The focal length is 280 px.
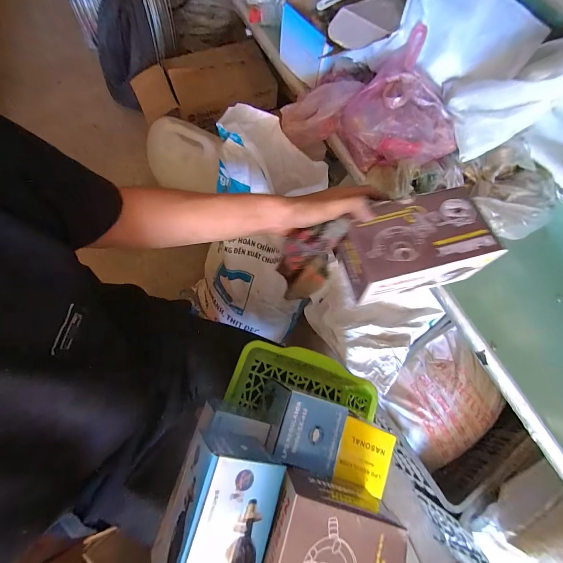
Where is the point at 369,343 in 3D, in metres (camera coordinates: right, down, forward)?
(0.235, 0.165, 0.752)

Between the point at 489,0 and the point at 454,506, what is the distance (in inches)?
40.63

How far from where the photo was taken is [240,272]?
0.717 metres

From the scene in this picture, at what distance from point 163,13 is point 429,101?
1303 mm

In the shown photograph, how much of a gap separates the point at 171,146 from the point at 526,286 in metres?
0.945

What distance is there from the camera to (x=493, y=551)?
637mm

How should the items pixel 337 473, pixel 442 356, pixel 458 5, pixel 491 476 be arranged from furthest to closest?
pixel 442 356 → pixel 491 476 → pixel 458 5 → pixel 337 473

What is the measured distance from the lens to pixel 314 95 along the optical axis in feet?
1.698

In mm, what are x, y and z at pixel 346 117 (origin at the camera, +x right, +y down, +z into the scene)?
(120, -300, 518)

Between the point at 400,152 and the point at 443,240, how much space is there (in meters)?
0.232

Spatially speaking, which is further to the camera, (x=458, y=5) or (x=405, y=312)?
(x=405, y=312)

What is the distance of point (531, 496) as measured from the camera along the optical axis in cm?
65.2

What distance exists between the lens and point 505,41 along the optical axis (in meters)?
0.469

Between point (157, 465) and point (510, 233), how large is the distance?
694 mm

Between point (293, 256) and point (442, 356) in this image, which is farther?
point (442, 356)

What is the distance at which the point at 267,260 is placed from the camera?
27.15 inches

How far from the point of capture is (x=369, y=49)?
20.35 inches

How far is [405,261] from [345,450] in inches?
9.09

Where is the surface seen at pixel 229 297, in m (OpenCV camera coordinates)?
(-0.141, 0.045, 0.775)

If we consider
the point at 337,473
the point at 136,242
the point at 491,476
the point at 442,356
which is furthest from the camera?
the point at 442,356

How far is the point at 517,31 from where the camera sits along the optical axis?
18.33 inches

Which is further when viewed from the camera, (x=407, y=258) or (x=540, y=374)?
(x=540, y=374)

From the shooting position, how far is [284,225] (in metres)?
0.396
